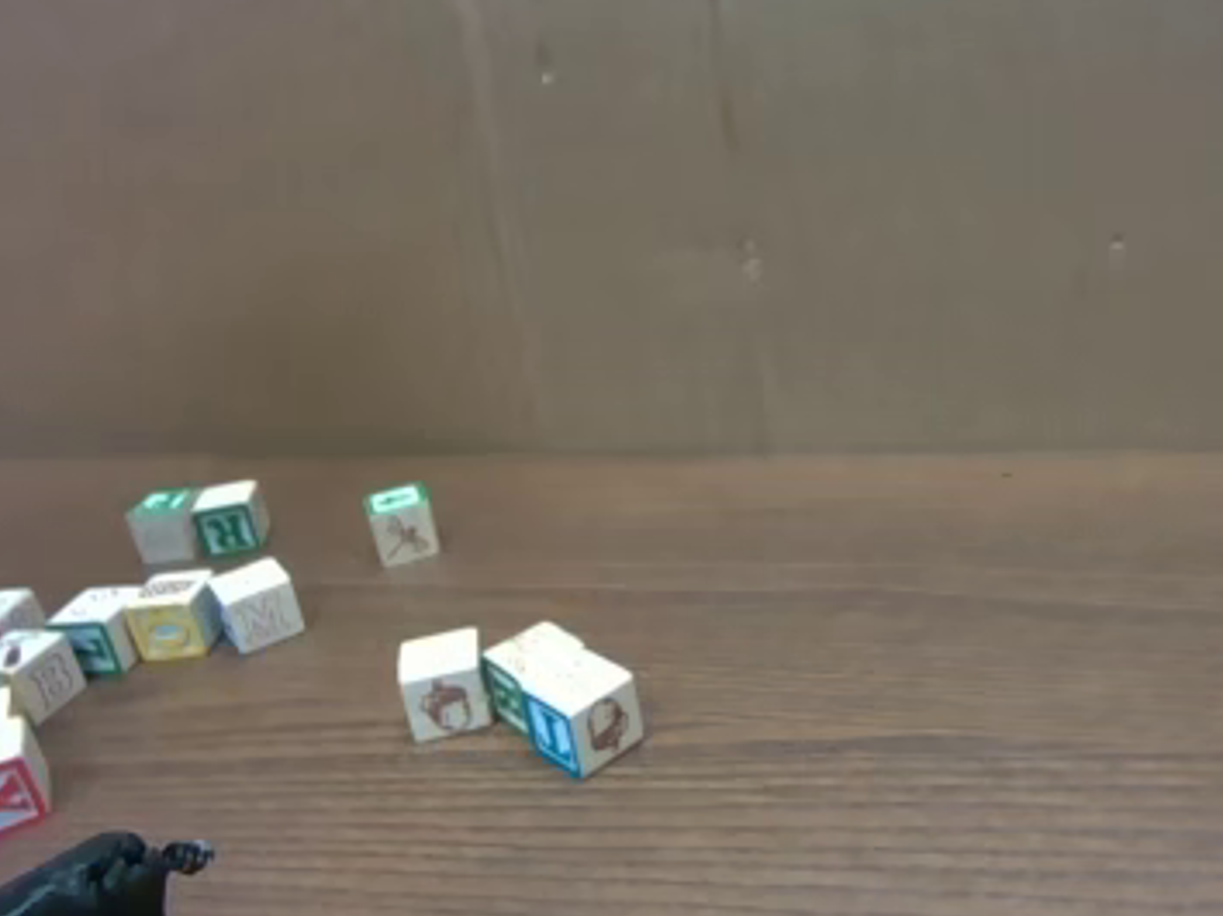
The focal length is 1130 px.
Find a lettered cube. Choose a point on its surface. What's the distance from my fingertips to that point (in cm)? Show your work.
Where the fingertips would meet: pixel (751, 902), depth: about 9.5 cm
Lettered cube: pixel (177, 603), depth: about 50.3 cm
Ahead = object depth - fingertip depth = 50.3 - 9.5 = 40.8 cm
Right of the fingertips: about -25.9 cm
Down from the fingertips: about 1.6 cm
Straight-line distance = sqrt(ahead^2 + right^2 + down^2) = sqrt(40.8^2 + (-25.9)^2 + 1.6^2) = 48.4 cm
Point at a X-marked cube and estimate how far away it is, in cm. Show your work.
Pixel: (29, 665)
Edge pixels: (0, 639), (58, 708)
Apparent size = sqrt((58 - 0)^2 + (708 - 639)^2) = 90 px
Physical size: about 3.8 cm
Distance = focal length * physical size / apparent size = 1130 * 3.8 / 90 = 47.7 cm
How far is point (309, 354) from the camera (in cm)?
71.9
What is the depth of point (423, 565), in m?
0.576
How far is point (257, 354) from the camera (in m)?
0.730
